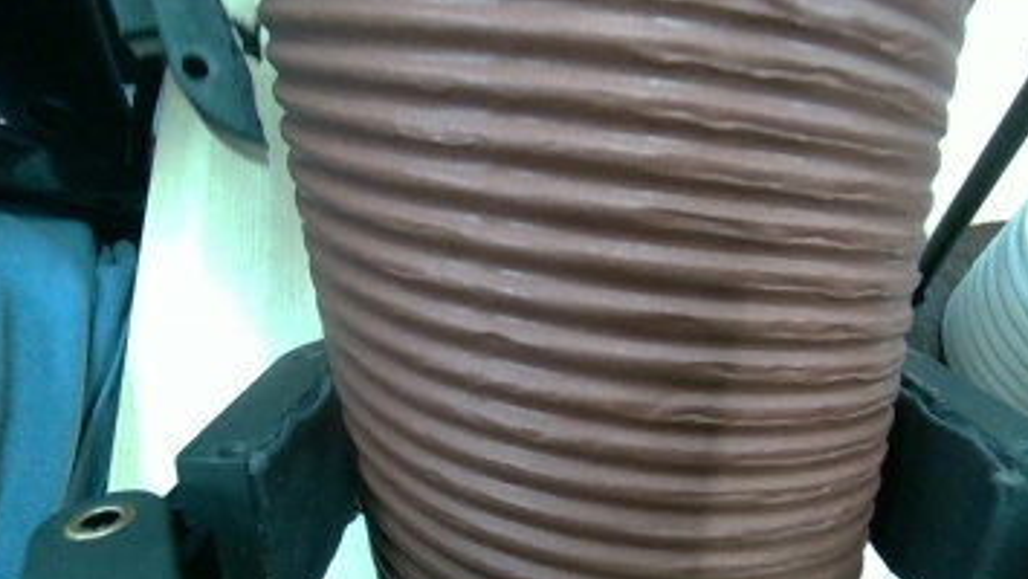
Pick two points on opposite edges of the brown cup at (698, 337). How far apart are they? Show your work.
Physical span ≈ 5.9 cm
Edges: (328, 337), (902, 337)
Apparent span = 902 − 328 = 574 px
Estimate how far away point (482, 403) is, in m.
0.056
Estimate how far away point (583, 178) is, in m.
0.048
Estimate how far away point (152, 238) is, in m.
0.258
